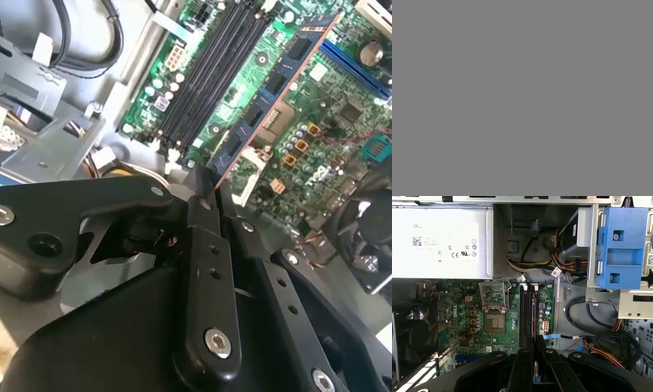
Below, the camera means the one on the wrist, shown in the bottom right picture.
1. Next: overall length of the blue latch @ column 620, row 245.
8.1 cm.
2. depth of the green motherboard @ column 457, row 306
33.1 cm.
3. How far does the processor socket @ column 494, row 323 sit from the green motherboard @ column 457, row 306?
8.3 cm.
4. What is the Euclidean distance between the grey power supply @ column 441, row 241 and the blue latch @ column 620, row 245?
19.0 cm.
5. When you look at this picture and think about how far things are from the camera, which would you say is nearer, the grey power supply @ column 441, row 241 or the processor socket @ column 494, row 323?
The grey power supply.
